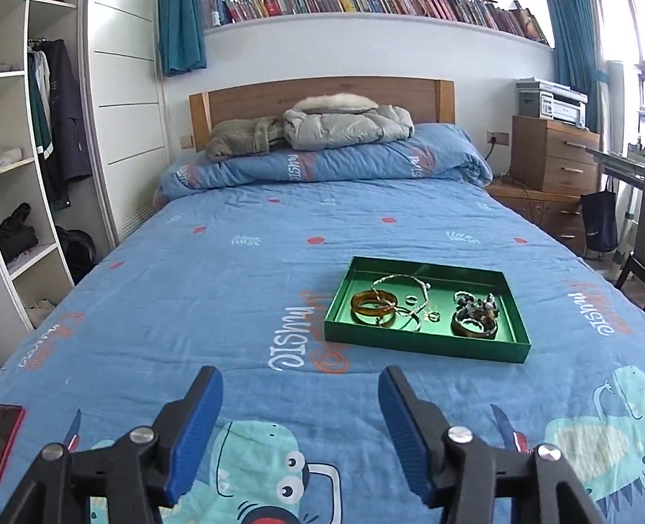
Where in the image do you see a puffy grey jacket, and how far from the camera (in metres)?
(348, 125), 1.357 metres

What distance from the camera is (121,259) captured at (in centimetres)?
81.7

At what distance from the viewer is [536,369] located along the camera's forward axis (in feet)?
1.20

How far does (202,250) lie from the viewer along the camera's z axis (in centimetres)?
79.8

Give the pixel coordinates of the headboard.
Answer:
(322, 88)

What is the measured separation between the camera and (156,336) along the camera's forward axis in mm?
484

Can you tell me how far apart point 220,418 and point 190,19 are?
210.1 cm

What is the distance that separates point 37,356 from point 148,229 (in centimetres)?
66.9

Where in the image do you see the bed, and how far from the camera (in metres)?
(253, 267), 0.684 metres

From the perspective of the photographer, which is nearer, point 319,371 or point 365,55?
point 319,371

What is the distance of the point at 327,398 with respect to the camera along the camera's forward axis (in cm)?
36.5

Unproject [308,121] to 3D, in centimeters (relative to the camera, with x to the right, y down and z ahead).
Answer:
(-5.5, -63.4, 136.7)

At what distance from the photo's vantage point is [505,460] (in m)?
0.07

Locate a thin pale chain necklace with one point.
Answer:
(404, 286)

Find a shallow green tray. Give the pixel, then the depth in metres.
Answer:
(427, 342), 0.413 metres

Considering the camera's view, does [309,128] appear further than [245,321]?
Yes

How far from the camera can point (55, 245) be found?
3.254 feet

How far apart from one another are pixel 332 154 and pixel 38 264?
1.42 m

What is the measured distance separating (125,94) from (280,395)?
174.7 centimetres

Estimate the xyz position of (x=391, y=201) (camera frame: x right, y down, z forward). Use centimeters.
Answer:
(24.0, -21.2, 109.7)

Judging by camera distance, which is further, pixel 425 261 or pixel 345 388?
pixel 425 261

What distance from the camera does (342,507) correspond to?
0.24 m
